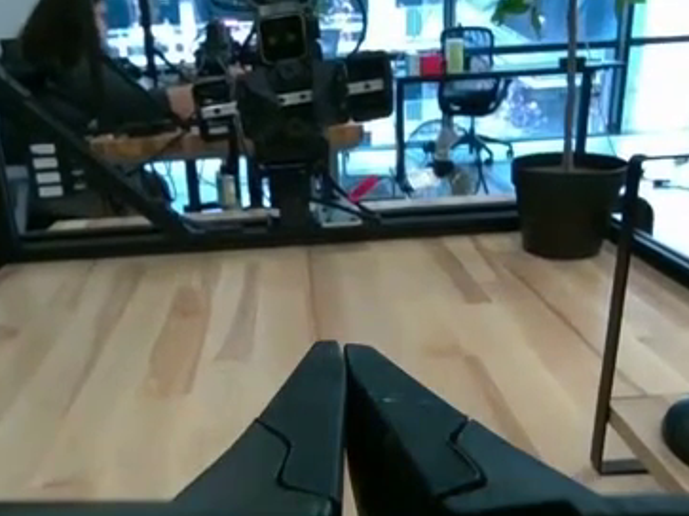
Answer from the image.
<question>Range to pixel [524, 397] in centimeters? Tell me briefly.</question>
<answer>43.6 centimeters or so.</answer>
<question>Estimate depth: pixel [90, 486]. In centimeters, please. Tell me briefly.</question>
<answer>The camera is 35.3 centimeters from pixel [90, 486].</answer>
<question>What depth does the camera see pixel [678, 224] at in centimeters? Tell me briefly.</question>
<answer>About 341.8 centimeters from the camera.</answer>
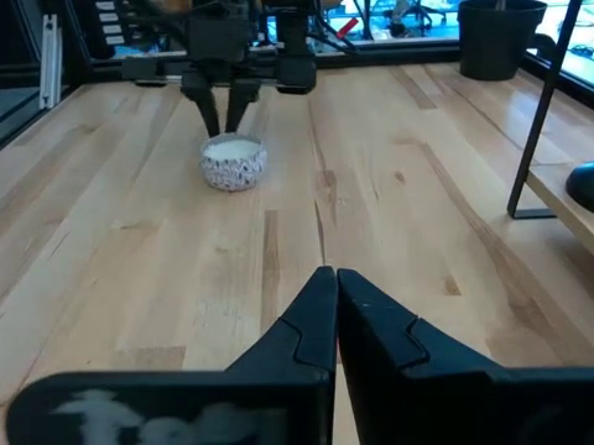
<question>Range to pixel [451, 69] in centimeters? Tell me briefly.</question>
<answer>64.4 centimeters or so.</answer>
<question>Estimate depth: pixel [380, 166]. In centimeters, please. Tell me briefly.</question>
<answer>The camera is 40.5 centimeters from pixel [380, 166].</answer>
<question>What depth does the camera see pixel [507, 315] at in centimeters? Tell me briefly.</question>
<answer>About 24.9 centimeters from the camera.</answer>
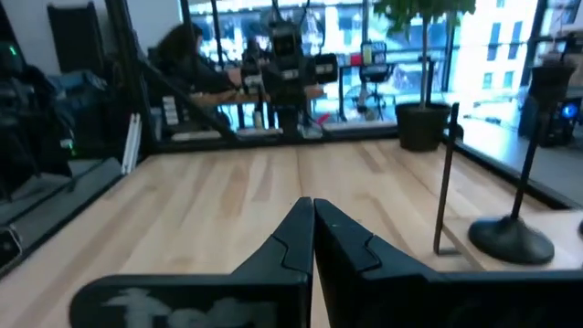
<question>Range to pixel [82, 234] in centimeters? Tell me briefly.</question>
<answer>43.5 centimeters or so.</answer>
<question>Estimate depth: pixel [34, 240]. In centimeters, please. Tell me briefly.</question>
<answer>The camera is 42.0 centimeters from pixel [34, 240].</answer>
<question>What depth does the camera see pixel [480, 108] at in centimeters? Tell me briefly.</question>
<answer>About 380.5 centimeters from the camera.</answer>
